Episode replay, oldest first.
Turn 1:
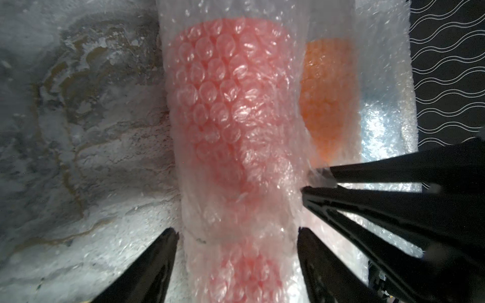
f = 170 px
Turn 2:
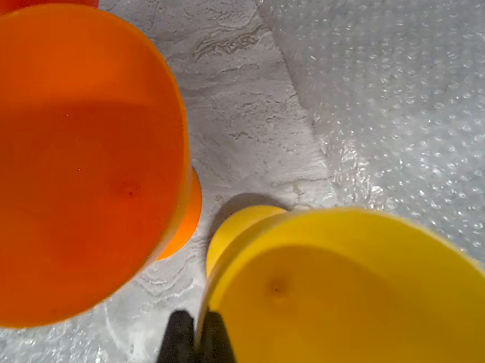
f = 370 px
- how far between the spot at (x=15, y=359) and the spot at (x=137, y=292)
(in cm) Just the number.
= 8.7
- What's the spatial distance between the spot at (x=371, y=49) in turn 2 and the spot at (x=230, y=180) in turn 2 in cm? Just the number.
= 13.8
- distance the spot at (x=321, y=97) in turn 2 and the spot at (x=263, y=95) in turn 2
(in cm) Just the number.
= 4.1
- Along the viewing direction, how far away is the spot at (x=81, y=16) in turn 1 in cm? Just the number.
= 10.8
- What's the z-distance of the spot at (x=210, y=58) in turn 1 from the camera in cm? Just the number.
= 9.3
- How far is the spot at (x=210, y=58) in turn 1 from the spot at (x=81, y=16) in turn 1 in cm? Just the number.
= 9.3
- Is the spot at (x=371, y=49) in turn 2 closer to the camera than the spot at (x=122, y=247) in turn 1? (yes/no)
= no
